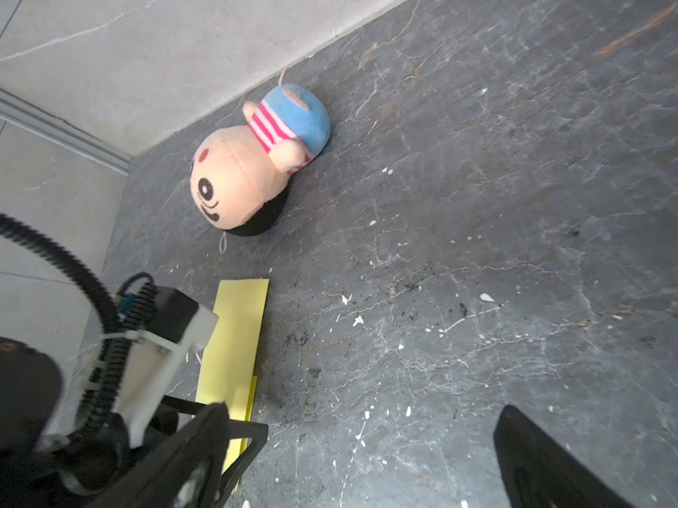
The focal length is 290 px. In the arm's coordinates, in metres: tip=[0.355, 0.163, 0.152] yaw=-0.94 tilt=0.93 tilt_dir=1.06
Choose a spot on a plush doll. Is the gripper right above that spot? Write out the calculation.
Plush doll: at (248, 157)
Going straight down, the gripper lands at: (452, 389)
Error right in the picture: about -0.161 m
Error up in the picture: about 0.199 m
Picture right, in the arm's axes = (cos(yaw), sin(yaw)) = (cos(-0.94), sin(-0.94)) = (0.590, -0.808)
Picture up, in the arm's axes = (-sin(yaw), cos(yaw)) = (0.808, 0.590)
Move = error right * picture right + error up * picture up = -0.161 * (0.590, -0.808) + 0.199 * (0.808, 0.590) = (0.066, 0.247) m
New position = tip + move = (0.355, 0.163) + (0.066, 0.247) = (0.421, 0.410) m
Distance to move = sqrt(0.066^2 + 0.247^2) = 0.256 m
Lined up (within 0.02 m)? 0.256 >= 0.02, so no
